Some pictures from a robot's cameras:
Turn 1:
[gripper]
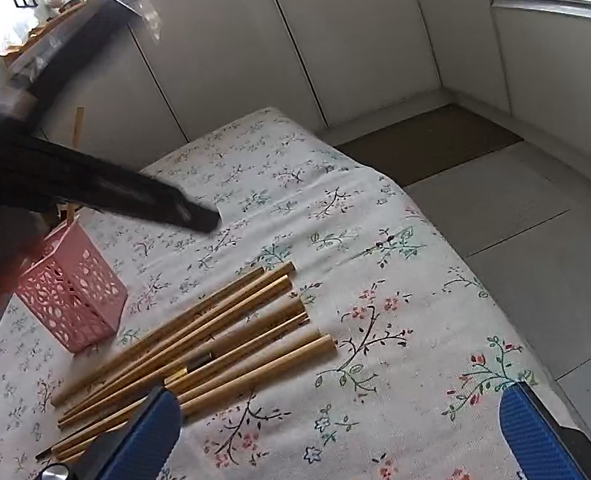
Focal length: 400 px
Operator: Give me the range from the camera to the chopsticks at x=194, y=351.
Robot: 10.9 in
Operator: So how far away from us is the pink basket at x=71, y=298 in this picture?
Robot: 12.6 in
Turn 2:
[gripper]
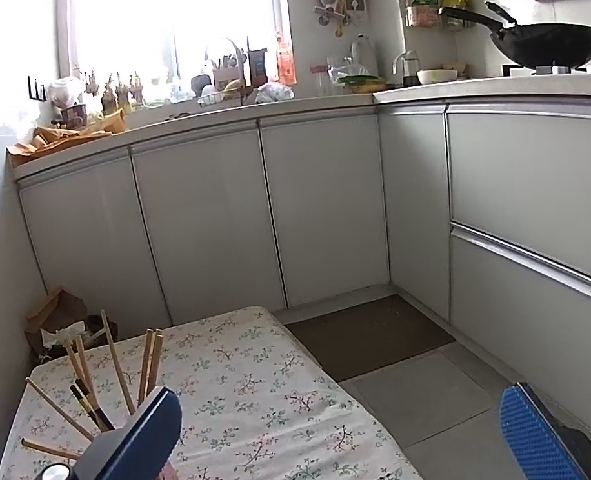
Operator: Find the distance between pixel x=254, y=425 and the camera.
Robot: 21.1 in
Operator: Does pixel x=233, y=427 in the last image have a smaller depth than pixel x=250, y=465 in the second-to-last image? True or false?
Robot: False
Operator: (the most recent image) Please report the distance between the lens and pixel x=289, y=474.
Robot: 17.1 in
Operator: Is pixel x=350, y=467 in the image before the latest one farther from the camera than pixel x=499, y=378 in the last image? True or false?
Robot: False
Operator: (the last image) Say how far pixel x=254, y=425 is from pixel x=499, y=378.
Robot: 29.2 in
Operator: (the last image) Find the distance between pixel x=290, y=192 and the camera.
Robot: 49.8 in
